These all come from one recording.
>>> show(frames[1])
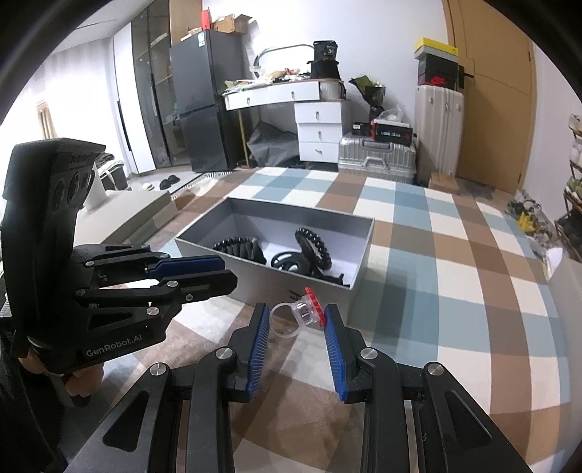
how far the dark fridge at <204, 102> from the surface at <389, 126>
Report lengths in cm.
150.2
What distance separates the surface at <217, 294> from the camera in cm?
14.4
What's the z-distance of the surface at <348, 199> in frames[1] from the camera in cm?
37.5
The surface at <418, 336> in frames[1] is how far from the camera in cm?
17.3
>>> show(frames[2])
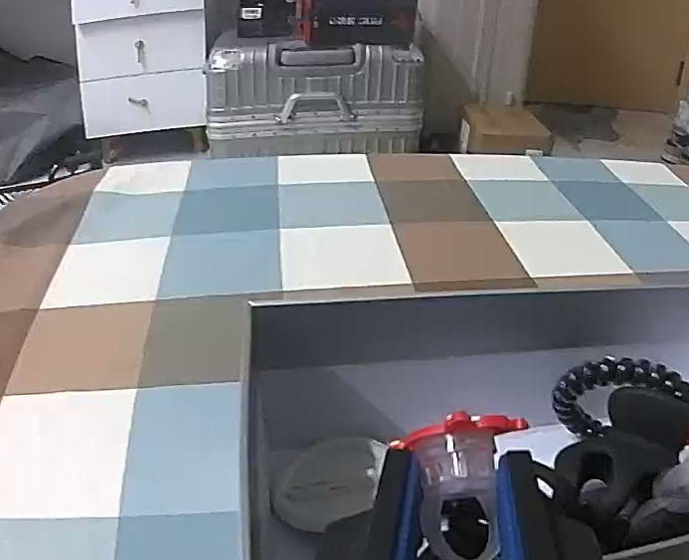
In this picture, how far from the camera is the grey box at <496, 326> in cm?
18.8
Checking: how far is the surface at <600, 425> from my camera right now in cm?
19.4
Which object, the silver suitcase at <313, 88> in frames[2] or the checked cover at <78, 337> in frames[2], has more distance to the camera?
silver suitcase
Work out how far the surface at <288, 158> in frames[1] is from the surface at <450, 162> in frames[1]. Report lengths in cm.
121.8
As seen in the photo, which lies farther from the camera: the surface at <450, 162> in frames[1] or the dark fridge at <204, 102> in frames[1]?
dark fridge at <204, 102> in frames[1]
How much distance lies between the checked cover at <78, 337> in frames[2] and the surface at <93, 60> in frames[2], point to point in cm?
135.1
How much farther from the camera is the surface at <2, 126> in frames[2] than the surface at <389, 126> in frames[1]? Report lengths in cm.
39.4
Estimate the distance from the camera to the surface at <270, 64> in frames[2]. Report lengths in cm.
121.6
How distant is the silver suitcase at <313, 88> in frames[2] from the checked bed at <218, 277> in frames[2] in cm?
102.7
